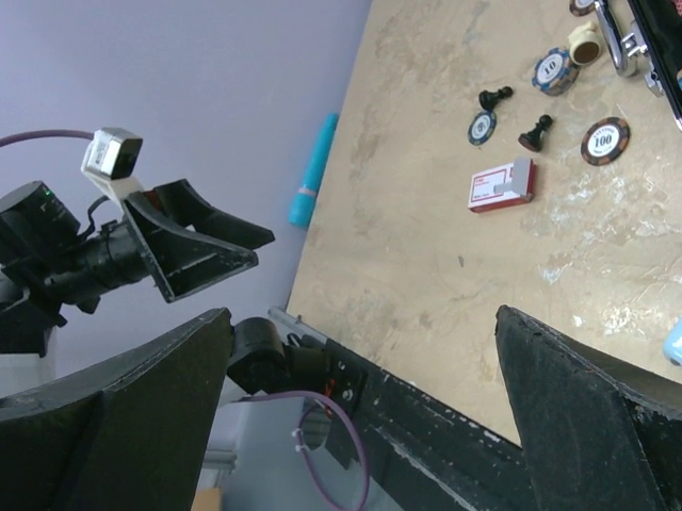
Depth to point [453, 465], please. Don't use digits. -> Forty-one centimetres.
Between point [72, 487] and point [536, 282], which is at greater depth? -> Point [536, 282].
camera distance: point [425, 71] less than point [364, 47]? -> Yes.
Tell me the distance from the camera to point [87, 437]. Don't use digits. -> Eight centimetres.
Looking at this photo, what's the depth of point [41, 320]? Don't use digits. -> Forty-six centimetres.
Q: distance between point [364, 47] and point [453, 465]? Don't use digits. -> Seventy-two centimetres.
Give an estimate of the distance between point [536, 282] and point [72, 487]. Don't use digits. -> Thirty-seven centimetres.
